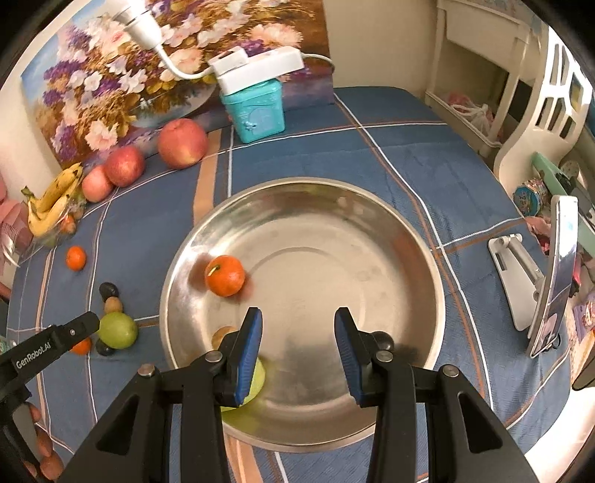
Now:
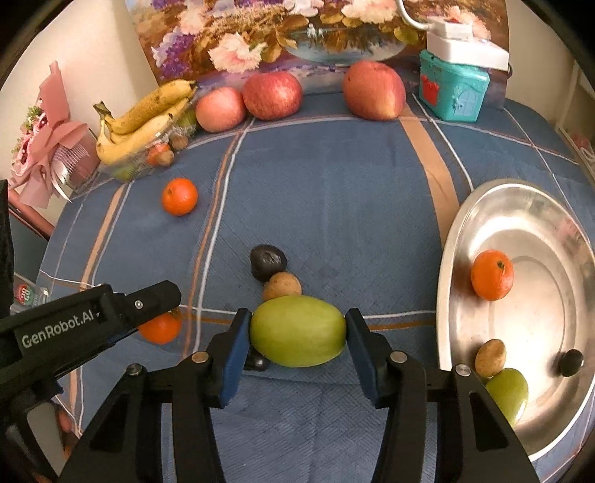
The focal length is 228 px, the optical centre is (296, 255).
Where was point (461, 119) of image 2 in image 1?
[263, 135]
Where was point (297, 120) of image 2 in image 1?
[140, 183]
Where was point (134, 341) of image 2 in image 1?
[66, 355]
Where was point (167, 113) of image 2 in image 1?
[65, 195]
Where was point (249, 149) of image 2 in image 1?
[110, 216]
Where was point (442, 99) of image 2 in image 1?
[237, 127]
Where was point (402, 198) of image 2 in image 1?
[176, 233]
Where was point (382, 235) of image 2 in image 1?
[161, 263]
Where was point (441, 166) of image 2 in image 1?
[211, 195]
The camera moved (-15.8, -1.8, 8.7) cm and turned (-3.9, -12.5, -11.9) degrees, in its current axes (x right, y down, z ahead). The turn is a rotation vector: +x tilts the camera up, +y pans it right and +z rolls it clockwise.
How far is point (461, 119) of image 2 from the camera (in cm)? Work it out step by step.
Match in image 1: (263, 135)
Lens distortion: too large to triangulate
Depth ≈ 19.4 cm
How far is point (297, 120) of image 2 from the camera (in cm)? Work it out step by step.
Match in image 1: (140, 183)
Lens distortion: too large to triangulate
Depth ≈ 24.2 cm
